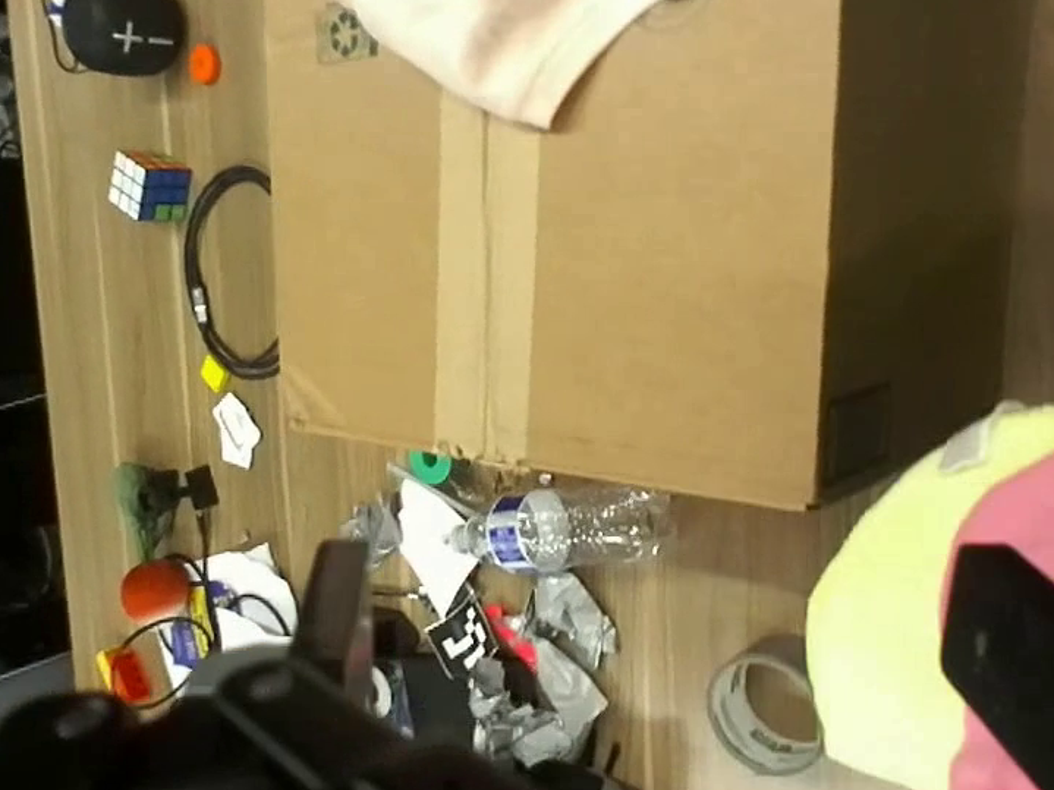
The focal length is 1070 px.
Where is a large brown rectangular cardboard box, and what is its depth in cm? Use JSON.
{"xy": [660, 295], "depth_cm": 49.0}
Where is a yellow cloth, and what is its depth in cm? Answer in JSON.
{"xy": [887, 701], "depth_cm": 35.0}
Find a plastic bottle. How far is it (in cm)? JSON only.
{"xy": [548, 529], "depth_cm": 83.6}
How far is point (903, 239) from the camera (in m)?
0.495
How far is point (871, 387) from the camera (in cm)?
48.7
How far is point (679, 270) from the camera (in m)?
0.482
